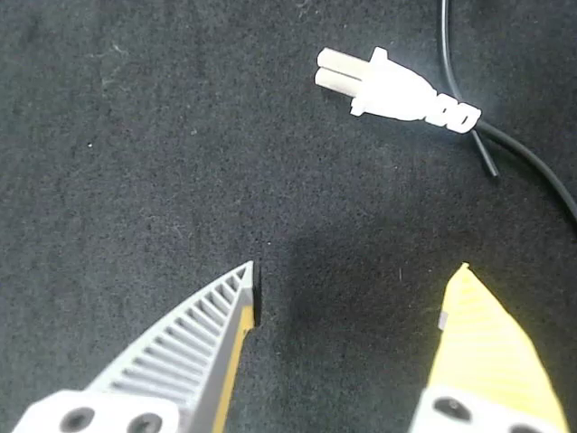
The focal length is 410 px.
Compute the norm of the vector from the table at (127, 153) to the two-prong plug at (402, 89). I need it in m. Answer in a sentence. Answer: As the crow flies, the table at (127, 153) to the two-prong plug at (402, 89) is 0.10 m.
Report the depth value at the black cloth at (136, 135). I need it in m. Answer in a sentence. Answer: From where the picture was taken, the black cloth at (136, 135) is about 0.15 m away.
distance from camera to pixel (401, 144) (m)? Answer in a sentence. Answer: Seen from the camera, pixel (401, 144) lies at a depth of 0.14 m.
Estimate how far from the lens the two-prong plug at (402, 89) is. I need it in m. Answer in a sentence. Answer: In camera coordinates, the two-prong plug at (402, 89) has a depth of 0.13 m.
What's the distance from my viewpoint to the table at (127, 153) (m)? Answer in a sentence. Answer: In this image, the depth of the table at (127, 153) is roughly 0.15 m.
From this vantage point, how far off is pixel (488, 258) (m)? Answer in a sentence. Answer: From the lens, pixel (488, 258) is about 0.14 m away.
